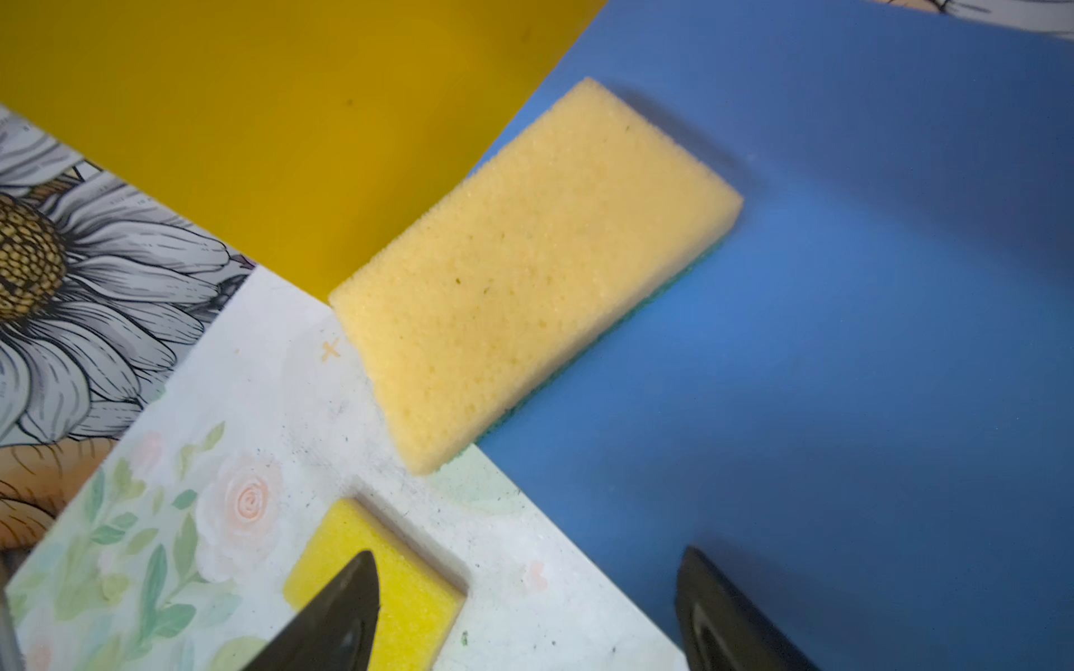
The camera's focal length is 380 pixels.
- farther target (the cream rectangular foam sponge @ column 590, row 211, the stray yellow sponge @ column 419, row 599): The stray yellow sponge.
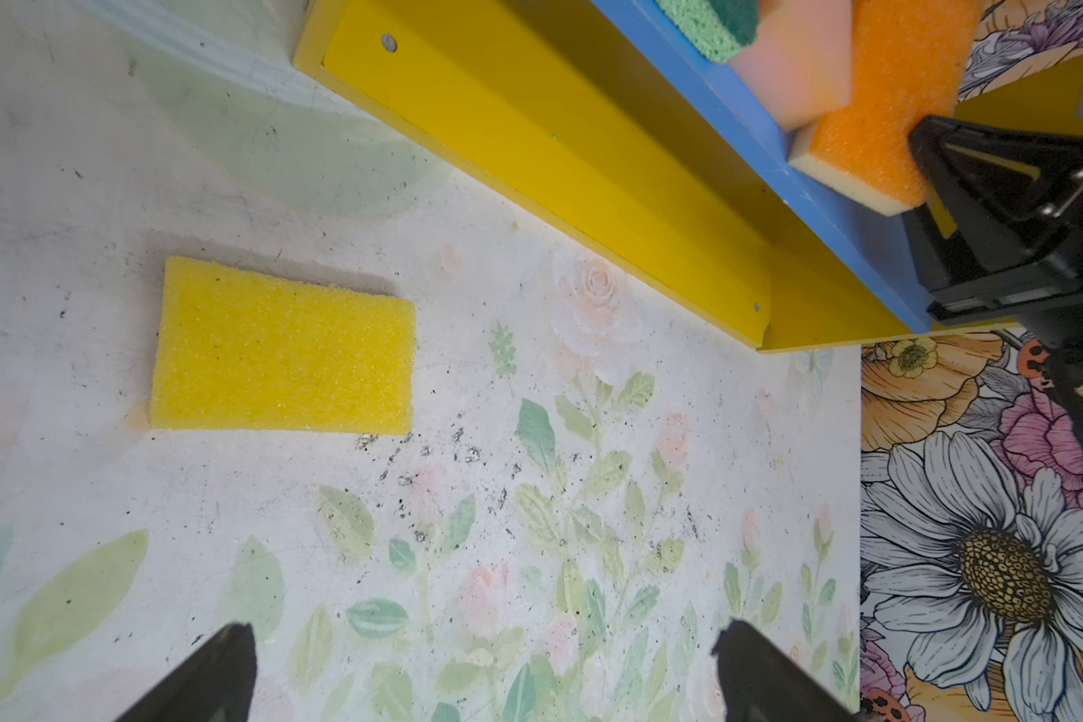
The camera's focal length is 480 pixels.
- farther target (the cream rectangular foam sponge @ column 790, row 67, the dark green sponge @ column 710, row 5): The cream rectangular foam sponge.
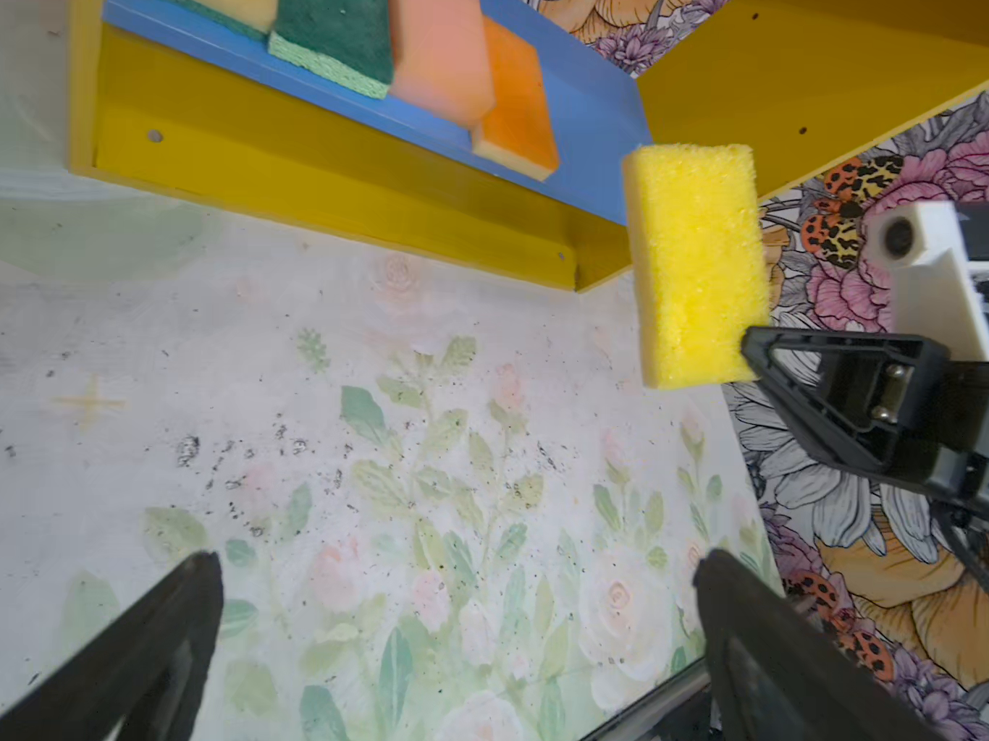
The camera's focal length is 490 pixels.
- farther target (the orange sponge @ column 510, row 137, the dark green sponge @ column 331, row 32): The orange sponge.
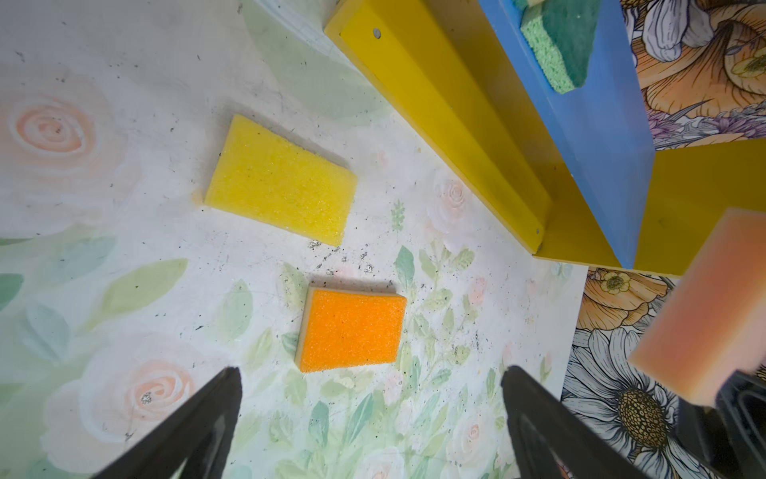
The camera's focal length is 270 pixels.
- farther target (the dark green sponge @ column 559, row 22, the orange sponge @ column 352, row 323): The orange sponge.
